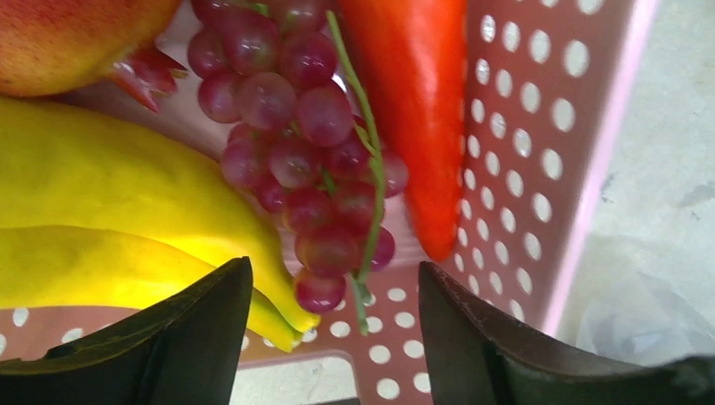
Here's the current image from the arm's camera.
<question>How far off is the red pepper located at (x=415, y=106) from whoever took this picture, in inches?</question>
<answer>5.6 in</answer>
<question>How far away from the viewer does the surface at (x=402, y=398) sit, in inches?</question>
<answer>6.4 in</answer>
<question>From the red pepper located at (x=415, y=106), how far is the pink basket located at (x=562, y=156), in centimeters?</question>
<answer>4.9 cm</answer>
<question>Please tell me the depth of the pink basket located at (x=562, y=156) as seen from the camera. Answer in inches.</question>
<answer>4.6 in</answer>
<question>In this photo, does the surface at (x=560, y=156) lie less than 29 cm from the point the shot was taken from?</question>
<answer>yep</answer>
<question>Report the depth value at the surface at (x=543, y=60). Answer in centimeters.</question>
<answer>11.9 cm</answer>
